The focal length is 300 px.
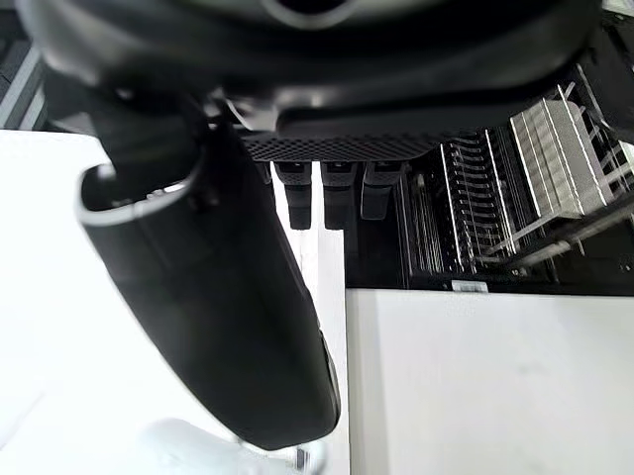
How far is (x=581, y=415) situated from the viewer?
1.338 feet

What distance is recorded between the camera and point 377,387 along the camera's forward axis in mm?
396

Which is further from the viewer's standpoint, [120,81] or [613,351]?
[613,351]

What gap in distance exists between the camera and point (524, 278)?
47.9 centimetres

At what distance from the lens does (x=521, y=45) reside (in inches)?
1.59

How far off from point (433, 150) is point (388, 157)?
1.883 feet

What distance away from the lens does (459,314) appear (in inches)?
17.52

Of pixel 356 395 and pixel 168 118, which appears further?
pixel 356 395

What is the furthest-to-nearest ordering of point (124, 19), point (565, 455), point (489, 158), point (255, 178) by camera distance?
point (489, 158) → point (565, 455) → point (255, 178) → point (124, 19)

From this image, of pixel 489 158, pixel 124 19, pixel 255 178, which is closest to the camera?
pixel 124 19

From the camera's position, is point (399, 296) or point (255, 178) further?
point (399, 296)

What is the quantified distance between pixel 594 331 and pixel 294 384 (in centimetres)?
58.6

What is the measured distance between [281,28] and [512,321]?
0.526m

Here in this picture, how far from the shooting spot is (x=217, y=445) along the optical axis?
18.2 centimetres

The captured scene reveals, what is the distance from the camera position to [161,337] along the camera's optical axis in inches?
2.18

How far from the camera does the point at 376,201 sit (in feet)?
0.531

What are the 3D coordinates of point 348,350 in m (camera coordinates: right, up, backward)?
(0.037, -0.148, -0.409)

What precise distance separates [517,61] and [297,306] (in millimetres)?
57

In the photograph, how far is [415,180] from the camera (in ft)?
1.819

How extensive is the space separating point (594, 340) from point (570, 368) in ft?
0.219

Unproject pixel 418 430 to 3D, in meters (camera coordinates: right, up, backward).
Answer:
(0.125, -0.241, -0.382)

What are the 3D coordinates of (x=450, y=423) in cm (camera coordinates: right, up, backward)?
(16.9, -23.5, -39.0)
